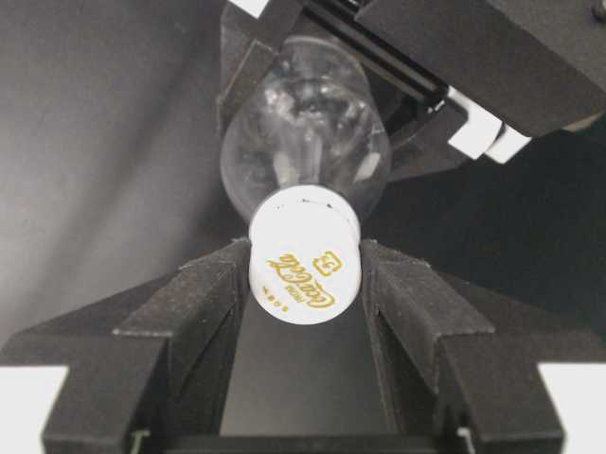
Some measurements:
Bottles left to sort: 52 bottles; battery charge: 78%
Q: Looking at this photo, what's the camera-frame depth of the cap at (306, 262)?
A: 6.3 inches.
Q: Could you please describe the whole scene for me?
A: Two dark gripper fingers reach up from the bottom of the view, on either side of a round white cap with gold Coca-Cola lettering. Behind the cap is a clear, rounded container that looks like a bottle, next to dark angular parts with white pieces. The background is a plain dark grey.
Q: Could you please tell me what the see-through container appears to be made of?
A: It appears to be made of clear plastic.
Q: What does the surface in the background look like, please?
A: A plain, dark grey surface
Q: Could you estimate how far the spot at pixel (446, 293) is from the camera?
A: 4.2 inches.
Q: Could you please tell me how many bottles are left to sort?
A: There are 52 bottles left to sort.
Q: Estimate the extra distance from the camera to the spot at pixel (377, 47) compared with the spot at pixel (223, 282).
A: 4.2 inches.
